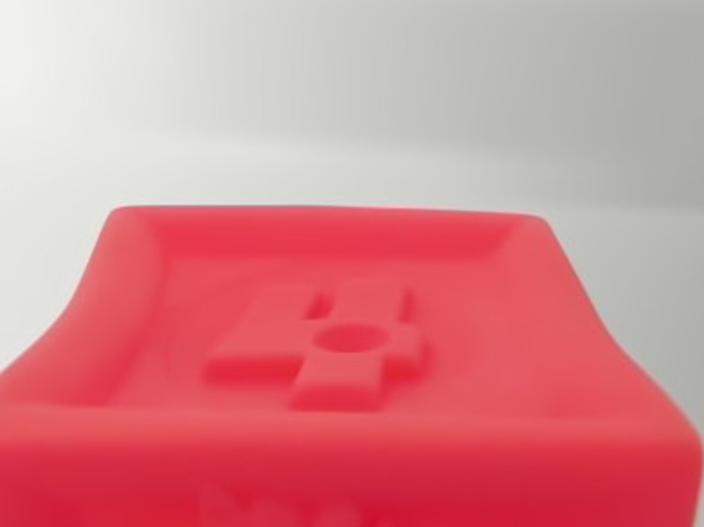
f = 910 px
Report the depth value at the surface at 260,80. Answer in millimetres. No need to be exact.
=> 264
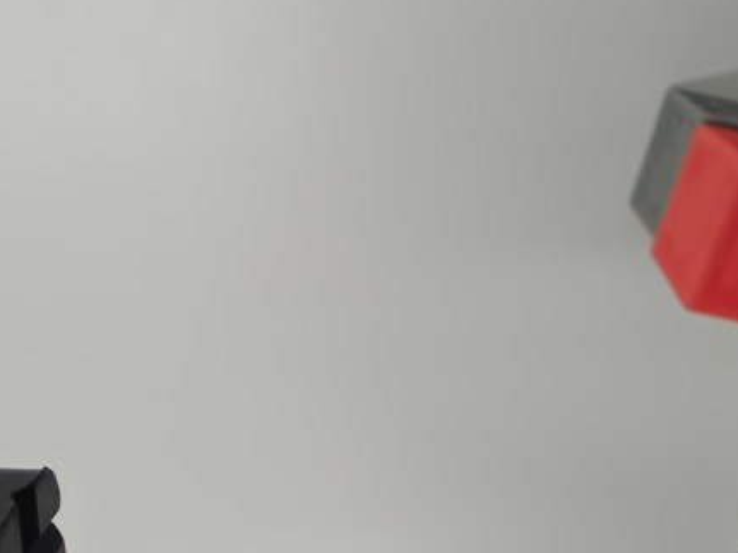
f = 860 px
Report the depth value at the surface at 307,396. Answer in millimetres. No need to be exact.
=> 443
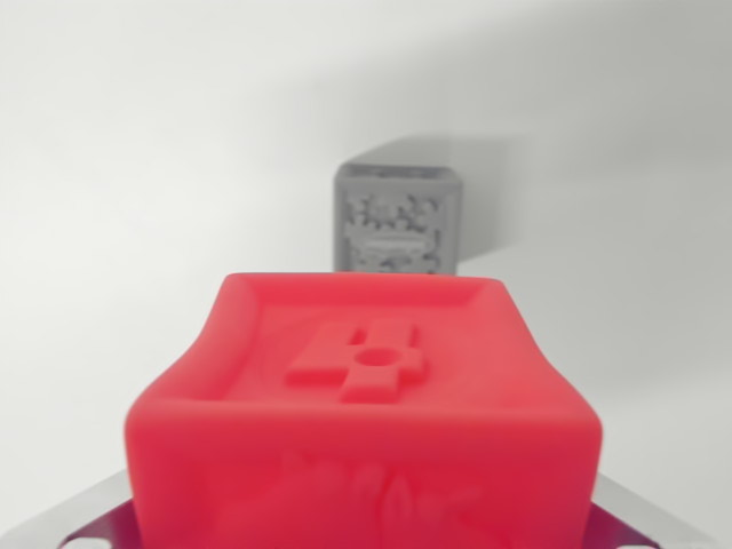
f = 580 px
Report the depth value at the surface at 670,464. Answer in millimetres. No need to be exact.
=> 349
